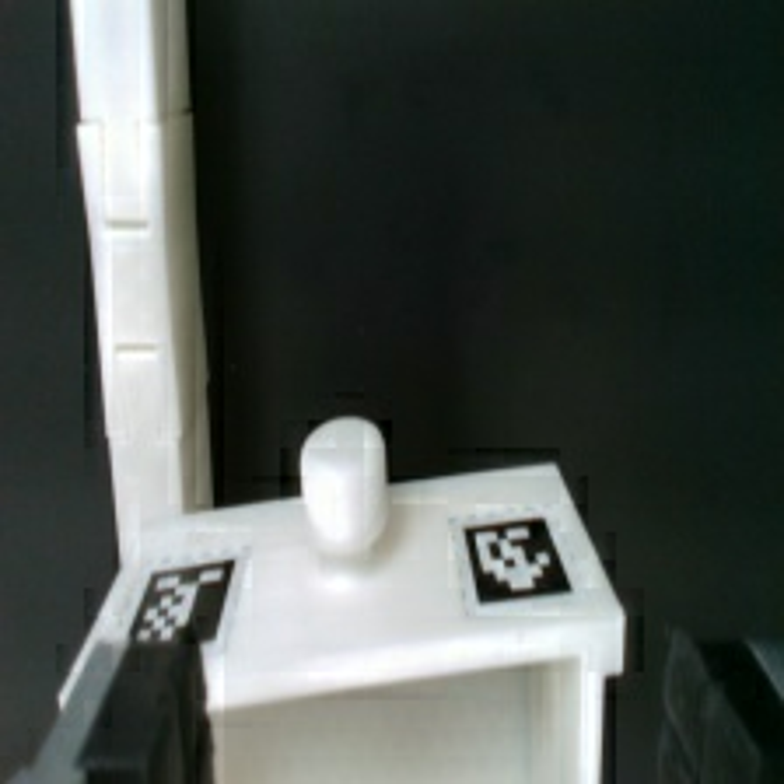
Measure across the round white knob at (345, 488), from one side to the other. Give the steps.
Real span ≈ 1.8 cm
Edge pixels: (302, 488), (386, 488)
Span in the image = 386 - 302 = 84 px
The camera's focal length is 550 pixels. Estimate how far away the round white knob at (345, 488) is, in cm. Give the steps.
Depth = focal length * real span / span in the image = 550 * 1.8 / 84 = 11.8 cm
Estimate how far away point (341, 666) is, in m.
0.11
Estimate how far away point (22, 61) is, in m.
0.17
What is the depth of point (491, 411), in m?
0.20
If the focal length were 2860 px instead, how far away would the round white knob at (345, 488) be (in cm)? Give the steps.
Depth = focal length * real span / span in the image = 2860 * 1.8 / 84 = 61.3 cm
